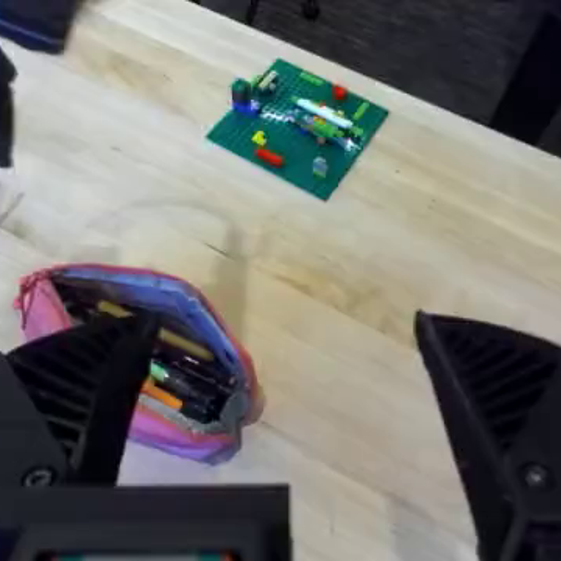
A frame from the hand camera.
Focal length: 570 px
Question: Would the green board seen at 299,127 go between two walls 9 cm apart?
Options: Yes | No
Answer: No

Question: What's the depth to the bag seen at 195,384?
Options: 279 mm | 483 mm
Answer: 483 mm

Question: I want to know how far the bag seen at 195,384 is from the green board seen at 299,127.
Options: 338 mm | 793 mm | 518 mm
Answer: 338 mm

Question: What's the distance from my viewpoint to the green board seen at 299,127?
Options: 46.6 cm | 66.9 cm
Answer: 66.9 cm

